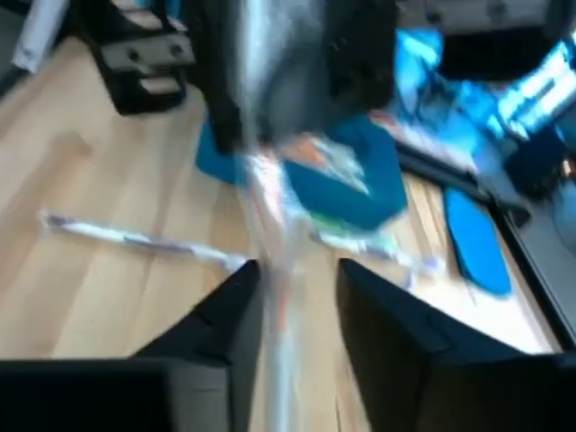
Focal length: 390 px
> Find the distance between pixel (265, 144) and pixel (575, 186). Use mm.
3921
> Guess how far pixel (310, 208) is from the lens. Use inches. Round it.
18
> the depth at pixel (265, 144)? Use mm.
105
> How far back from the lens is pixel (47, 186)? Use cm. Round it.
33
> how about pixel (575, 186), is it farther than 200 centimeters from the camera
yes
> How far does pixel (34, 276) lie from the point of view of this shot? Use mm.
278
